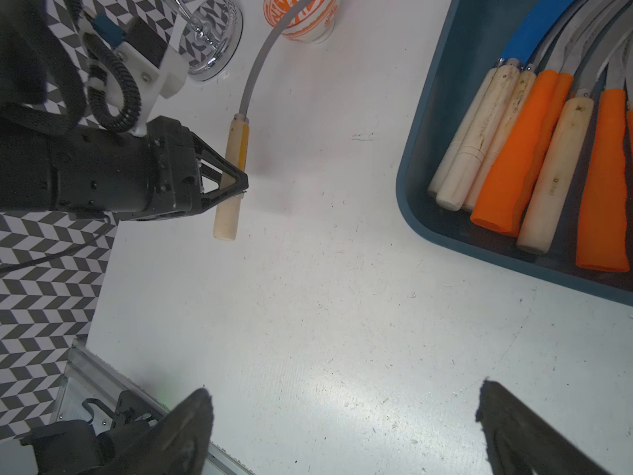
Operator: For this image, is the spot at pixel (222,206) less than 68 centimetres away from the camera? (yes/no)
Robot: Yes
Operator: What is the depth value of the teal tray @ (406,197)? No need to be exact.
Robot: Approx. 23 centimetres
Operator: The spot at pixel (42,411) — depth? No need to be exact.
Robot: Approx. 55 centimetres
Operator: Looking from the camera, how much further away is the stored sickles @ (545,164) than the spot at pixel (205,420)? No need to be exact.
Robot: Approx. 14 centimetres
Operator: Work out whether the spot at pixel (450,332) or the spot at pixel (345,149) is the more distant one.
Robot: The spot at pixel (345,149)
